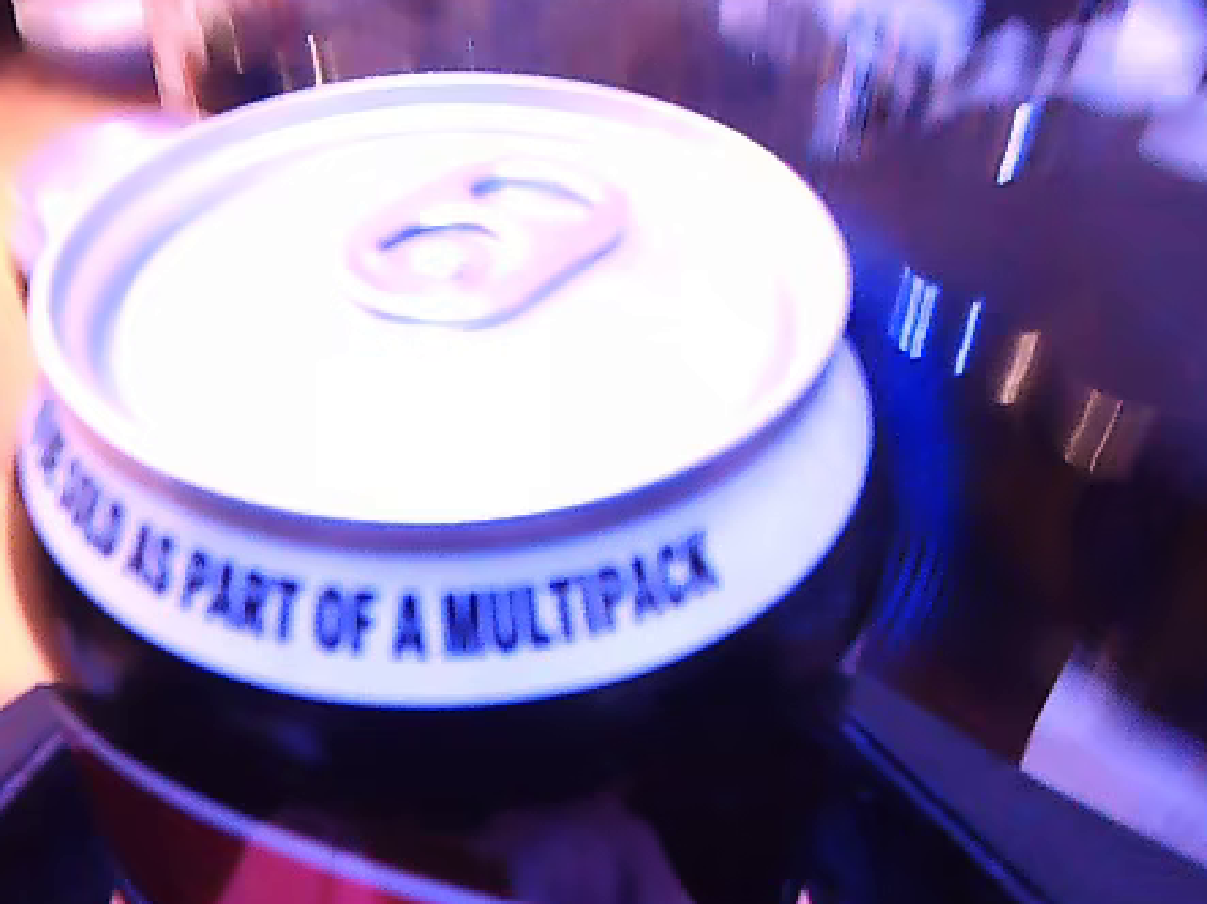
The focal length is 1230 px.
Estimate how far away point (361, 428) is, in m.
0.07
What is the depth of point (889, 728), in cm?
10.6
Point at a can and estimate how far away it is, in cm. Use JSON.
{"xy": [448, 535], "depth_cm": 6.6}
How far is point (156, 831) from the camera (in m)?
0.08
